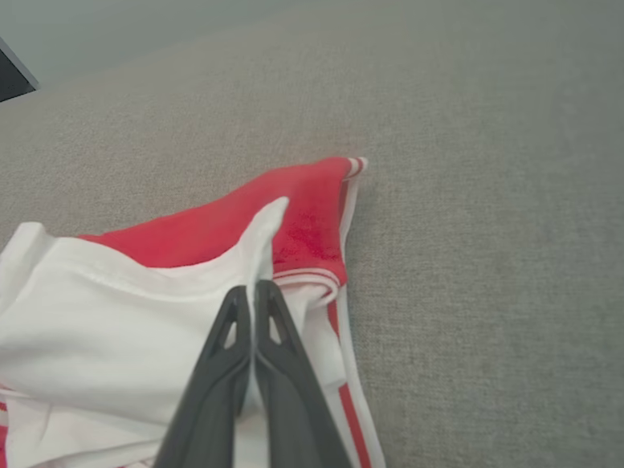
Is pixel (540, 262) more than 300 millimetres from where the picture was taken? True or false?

False.

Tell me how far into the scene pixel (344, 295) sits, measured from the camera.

148 millimetres.

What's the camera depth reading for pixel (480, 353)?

132 millimetres.

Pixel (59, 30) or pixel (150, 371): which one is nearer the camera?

Pixel (150, 371).

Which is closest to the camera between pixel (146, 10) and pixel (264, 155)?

Pixel (264, 155).

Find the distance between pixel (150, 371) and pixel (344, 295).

73 millimetres.

